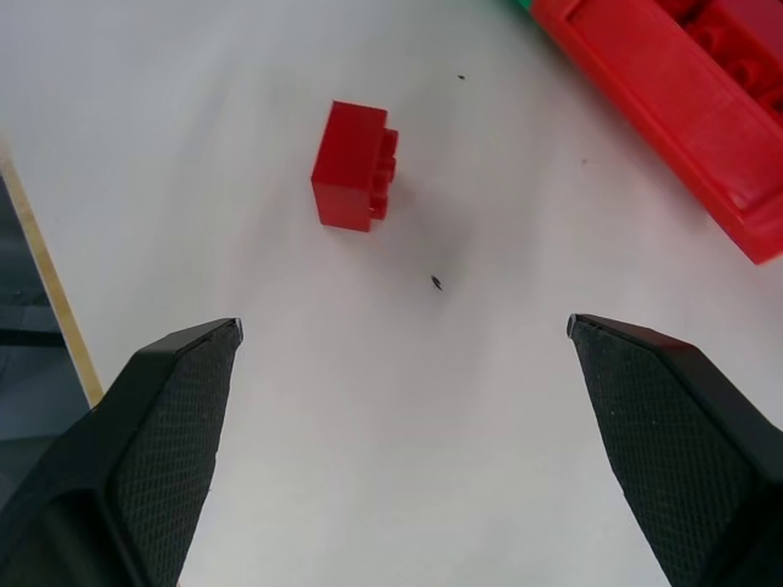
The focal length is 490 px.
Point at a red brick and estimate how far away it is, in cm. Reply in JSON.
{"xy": [354, 165], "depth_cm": 15.4}
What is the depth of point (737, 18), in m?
0.157
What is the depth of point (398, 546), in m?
0.149
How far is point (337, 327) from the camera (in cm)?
17.4
